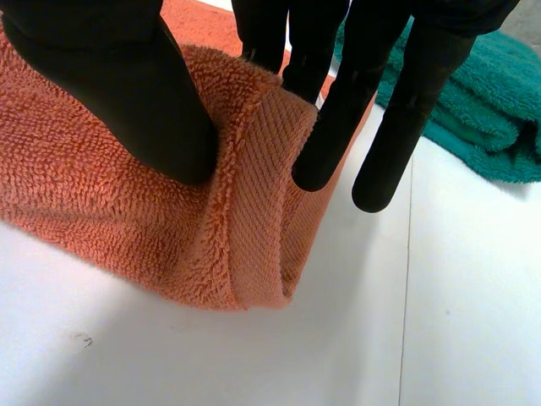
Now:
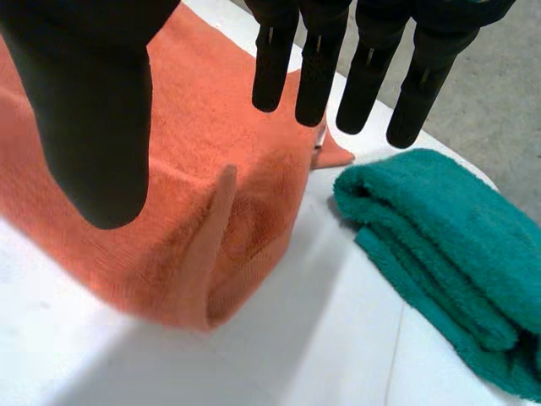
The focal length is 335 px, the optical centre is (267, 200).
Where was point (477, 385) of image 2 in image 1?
[486, 184]
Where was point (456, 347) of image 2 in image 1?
[464, 159]
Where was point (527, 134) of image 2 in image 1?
out of view
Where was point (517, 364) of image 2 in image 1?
[519, 157]
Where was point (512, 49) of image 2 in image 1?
out of view
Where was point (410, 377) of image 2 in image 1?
[428, 182]
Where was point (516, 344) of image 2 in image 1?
[517, 139]
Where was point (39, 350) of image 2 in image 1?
hidden
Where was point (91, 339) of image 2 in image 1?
hidden
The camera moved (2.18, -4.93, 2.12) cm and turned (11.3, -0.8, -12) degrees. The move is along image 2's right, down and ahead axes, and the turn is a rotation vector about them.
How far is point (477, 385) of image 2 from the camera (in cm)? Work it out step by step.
Same point in image 1: (486, 184)
Lens distortion: small
Without the rotation = (486, 184) rotated by (-11.3, 0.8, 12) degrees = (490, 298)
Disparity in y = 298 - 385 = -87 px
Pixels from centre = 298 - 200 = 98 px
Depth = (focal length · move down - pixels from centre · move ahead) / disparity = (335 · (-4.93) - 98 · 2.12) / (-87) = (-1651.55 - 207.76) / (-87) = -1859.31 / (-87) = 21.4 cm
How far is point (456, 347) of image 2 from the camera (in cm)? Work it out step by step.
Same point in image 1: (464, 159)
Lens distortion: small
Without the rotation = (464, 159) rotated by (-11.3, 0.8, 12) degrees = (469, 268)
Disparity in y = 268 - 347 = -79 px
Pixels from centre = 268 - 200 = 68 px
Depth = (focal length · move down - pixels from centre · move ahead) / disparity = (335 · (-4.93) - 68 · 2.12) / (-79) = (-1651.55 - 144.16) / (-79) = -1795.71 / (-79) = 22.7 cm
